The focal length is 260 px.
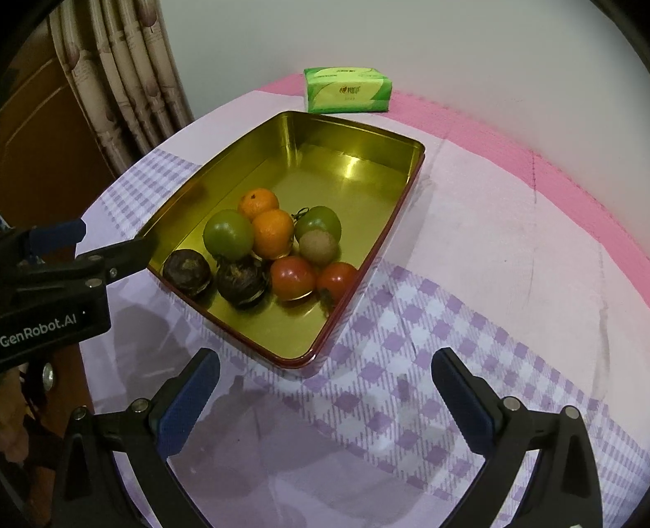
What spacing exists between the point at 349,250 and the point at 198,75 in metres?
0.985

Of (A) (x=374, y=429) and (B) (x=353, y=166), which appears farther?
(B) (x=353, y=166)

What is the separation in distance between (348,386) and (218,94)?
3.223ft

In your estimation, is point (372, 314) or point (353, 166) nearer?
point (372, 314)

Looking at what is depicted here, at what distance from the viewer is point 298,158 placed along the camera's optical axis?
0.921 ft

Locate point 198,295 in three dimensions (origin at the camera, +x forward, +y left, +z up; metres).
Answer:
(0.190, 0.104, -0.025)

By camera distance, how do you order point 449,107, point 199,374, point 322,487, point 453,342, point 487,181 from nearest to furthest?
1. point 199,374
2. point 322,487
3. point 453,342
4. point 487,181
5. point 449,107

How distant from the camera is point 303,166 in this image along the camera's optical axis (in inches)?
10.75

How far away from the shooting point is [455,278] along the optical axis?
19.2cm

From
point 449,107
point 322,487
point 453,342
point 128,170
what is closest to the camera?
point 322,487

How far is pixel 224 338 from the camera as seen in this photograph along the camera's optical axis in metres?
0.171

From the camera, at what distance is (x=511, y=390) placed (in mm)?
137

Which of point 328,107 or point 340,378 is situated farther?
point 328,107

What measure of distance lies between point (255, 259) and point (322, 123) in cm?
18.2

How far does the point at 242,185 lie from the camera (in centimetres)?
25.9

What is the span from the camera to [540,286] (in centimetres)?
18.3

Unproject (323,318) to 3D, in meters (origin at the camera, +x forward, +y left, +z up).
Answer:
(0.179, 0.001, -0.039)

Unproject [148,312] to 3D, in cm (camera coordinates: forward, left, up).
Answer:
(18.3, 15.6, -4.1)

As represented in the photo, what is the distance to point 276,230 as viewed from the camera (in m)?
0.179

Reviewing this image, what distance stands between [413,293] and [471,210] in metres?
0.130

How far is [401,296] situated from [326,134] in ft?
0.663

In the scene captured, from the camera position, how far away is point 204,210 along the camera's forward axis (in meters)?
0.231

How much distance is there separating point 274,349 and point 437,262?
0.487 ft
